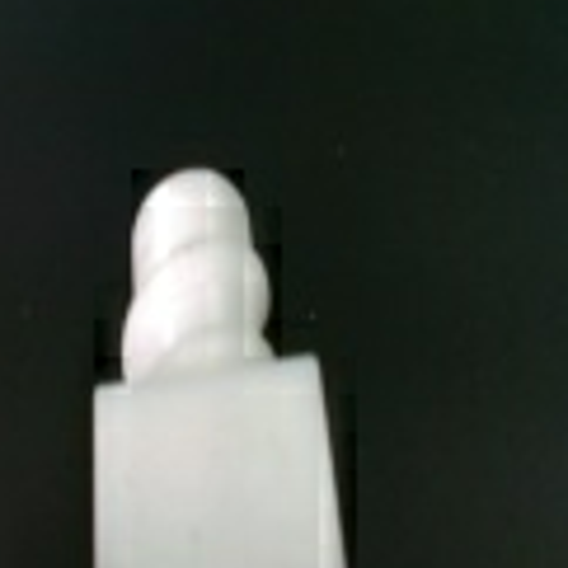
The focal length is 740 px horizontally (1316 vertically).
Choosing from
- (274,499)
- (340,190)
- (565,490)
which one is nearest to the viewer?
(274,499)

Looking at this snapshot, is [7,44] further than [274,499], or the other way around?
[7,44]

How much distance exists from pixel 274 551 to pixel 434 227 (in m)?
0.07

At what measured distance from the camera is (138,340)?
0.11m

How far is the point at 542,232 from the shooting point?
15.5 cm

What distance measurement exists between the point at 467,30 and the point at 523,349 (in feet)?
0.17

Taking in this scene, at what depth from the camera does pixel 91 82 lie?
159mm

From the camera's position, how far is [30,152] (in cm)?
15.0

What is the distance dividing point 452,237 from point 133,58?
0.07 m

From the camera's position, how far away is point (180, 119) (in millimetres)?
157

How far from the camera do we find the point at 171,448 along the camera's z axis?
0.10m

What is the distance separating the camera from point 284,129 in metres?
0.16

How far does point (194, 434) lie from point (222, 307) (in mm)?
17

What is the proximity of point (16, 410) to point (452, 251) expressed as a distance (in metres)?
0.09

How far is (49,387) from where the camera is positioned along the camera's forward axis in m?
0.13

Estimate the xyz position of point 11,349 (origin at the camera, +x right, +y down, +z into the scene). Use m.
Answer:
(-0.050, 0.007, 0.133)

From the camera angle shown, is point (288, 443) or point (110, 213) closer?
point (288, 443)

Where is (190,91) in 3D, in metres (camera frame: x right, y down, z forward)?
(-0.020, -0.024, 0.161)

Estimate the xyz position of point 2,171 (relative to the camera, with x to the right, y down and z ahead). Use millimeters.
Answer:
(-58, -13, 148)

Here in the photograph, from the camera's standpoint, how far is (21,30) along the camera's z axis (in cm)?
16.3

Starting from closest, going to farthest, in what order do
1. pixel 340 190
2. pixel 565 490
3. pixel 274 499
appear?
pixel 274 499
pixel 565 490
pixel 340 190

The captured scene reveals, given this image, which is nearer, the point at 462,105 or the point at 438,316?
the point at 438,316

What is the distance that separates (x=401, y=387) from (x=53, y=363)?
64 mm
